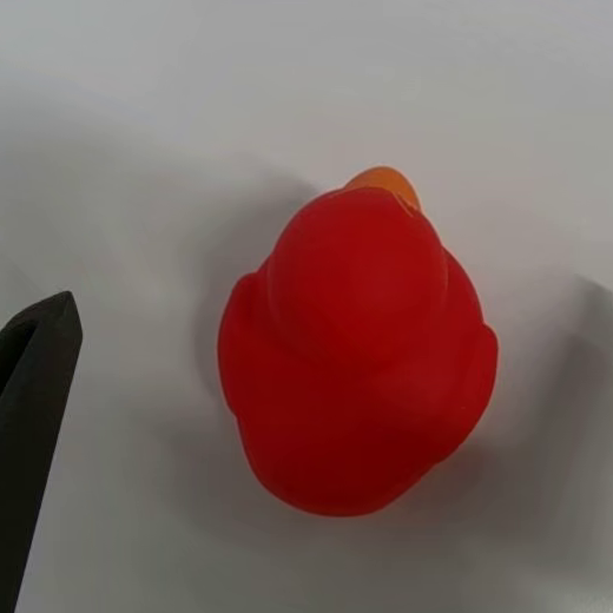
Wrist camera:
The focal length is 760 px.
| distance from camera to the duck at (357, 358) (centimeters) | 11 |
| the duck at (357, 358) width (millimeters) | 44 |
